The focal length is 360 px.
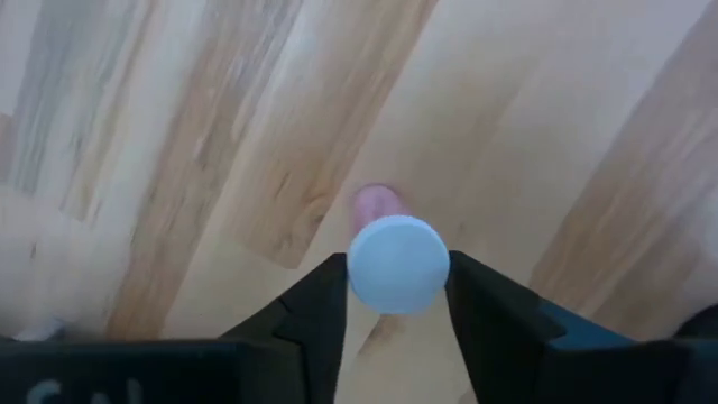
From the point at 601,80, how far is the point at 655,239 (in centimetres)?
7.4

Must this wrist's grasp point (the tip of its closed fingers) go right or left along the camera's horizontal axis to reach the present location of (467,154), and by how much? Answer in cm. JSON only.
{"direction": "right", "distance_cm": 3.3}

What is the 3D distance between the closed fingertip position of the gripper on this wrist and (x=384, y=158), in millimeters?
55

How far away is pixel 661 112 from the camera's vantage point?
0.468 feet

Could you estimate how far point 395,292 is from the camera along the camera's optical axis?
9.5cm

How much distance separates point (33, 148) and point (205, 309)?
0.098 metres

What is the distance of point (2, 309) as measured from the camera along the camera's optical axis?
169 millimetres

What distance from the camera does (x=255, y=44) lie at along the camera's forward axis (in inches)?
5.44

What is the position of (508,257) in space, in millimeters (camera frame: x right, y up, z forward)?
(64, -23, 159)

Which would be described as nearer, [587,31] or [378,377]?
[587,31]

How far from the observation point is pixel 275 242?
0.159m

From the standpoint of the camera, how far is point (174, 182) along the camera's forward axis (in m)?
0.153

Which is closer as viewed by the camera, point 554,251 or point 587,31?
point 587,31

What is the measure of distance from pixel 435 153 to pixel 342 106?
0.042 metres

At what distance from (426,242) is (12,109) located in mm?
173

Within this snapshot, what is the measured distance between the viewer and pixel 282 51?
0.139m

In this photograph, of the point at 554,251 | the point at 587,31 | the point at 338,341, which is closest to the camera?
the point at 338,341

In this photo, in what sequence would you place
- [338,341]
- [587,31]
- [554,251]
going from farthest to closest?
[554,251], [587,31], [338,341]

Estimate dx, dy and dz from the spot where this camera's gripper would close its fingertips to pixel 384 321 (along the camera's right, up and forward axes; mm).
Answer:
(0, -35, 59)

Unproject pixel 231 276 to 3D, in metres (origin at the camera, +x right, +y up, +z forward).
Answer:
(-0.059, -0.032, 0.163)

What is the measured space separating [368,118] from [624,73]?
100mm

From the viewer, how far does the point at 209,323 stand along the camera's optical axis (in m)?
0.169

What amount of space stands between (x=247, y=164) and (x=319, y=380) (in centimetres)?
10.4

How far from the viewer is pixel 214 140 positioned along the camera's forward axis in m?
0.148

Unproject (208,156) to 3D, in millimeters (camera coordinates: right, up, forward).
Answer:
(-64, 20, 150)

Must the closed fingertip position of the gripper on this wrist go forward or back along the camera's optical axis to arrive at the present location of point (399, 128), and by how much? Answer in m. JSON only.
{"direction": "forward", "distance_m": 0.036}

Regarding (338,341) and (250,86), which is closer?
(338,341)
